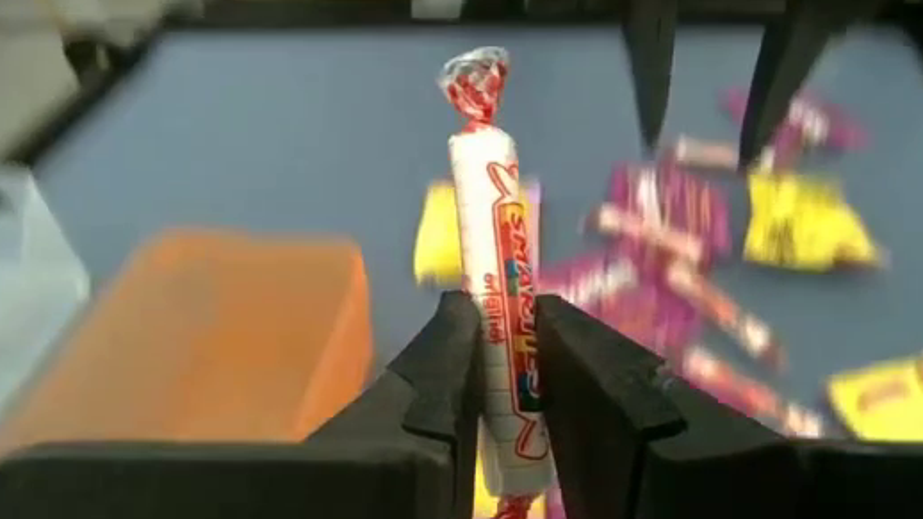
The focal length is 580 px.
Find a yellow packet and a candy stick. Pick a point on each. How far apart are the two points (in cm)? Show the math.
Yellow packet: pixel (806, 236), depth ≈ 32.9 cm
Candy stick: pixel (745, 329), depth ≈ 30.0 cm
Offset in the image plane ≈ 7.0 cm
Depth offset = 32.9 - 30.0 = 2.9 cm
Straight-line distance = √(offset in the image plane² + depth offset²) = √(7.0² + 2.9²) = 7.6 cm
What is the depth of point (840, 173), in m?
0.383
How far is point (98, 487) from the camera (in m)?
0.034
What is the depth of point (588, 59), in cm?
52.1
